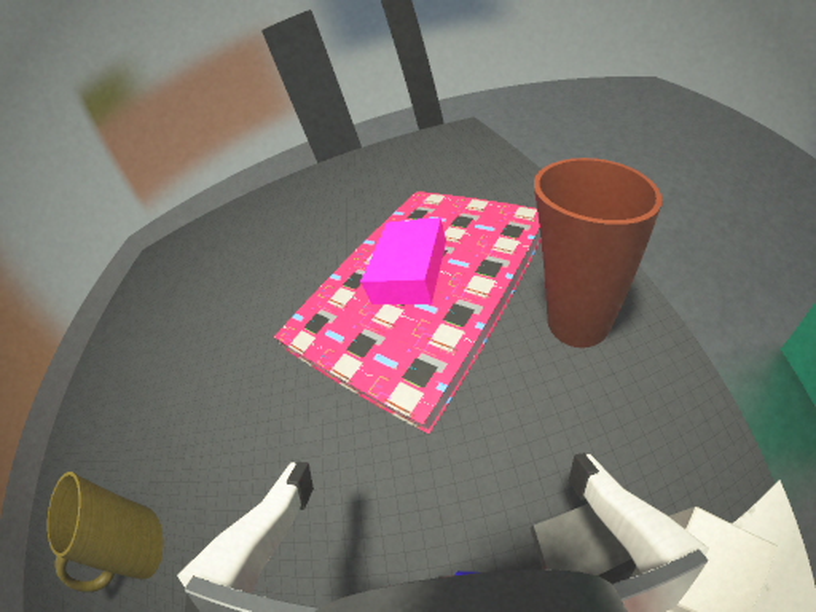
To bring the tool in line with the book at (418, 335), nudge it left.
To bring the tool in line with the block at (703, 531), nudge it right.
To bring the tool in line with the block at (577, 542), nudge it right.
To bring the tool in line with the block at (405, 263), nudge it left.
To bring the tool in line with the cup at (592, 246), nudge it right.
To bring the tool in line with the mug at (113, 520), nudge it left.
